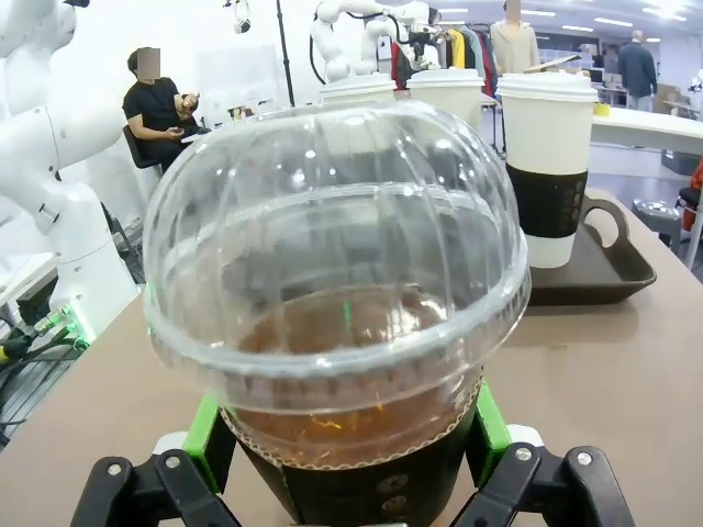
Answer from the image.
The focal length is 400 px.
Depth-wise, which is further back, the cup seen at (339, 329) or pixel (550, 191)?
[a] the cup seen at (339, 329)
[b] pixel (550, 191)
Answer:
b
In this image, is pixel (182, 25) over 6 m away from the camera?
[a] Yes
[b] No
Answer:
b
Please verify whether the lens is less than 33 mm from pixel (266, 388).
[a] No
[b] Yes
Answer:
a
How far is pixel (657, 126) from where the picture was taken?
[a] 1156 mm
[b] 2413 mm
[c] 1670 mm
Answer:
a
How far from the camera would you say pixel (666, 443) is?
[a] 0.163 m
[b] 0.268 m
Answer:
a
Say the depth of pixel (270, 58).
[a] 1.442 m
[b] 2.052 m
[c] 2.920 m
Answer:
b
